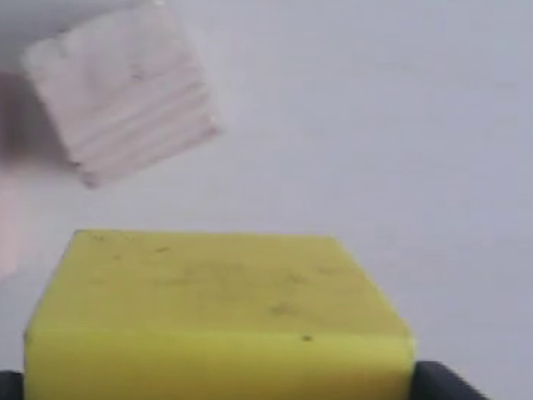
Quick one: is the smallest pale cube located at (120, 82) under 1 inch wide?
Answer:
nope
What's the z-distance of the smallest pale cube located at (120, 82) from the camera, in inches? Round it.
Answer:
9 inches
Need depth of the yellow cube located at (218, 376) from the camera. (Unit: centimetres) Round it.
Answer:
10 centimetres
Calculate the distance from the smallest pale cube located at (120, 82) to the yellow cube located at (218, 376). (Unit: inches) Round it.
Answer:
6 inches
